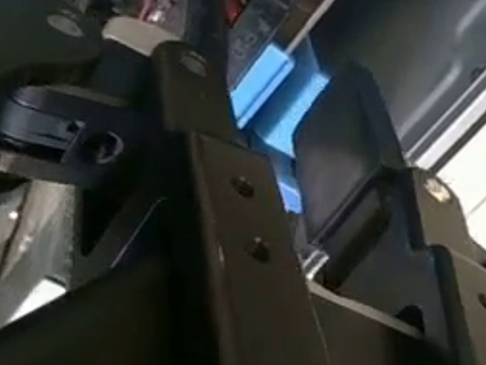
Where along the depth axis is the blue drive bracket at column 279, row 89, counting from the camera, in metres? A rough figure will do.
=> 0.22 meters
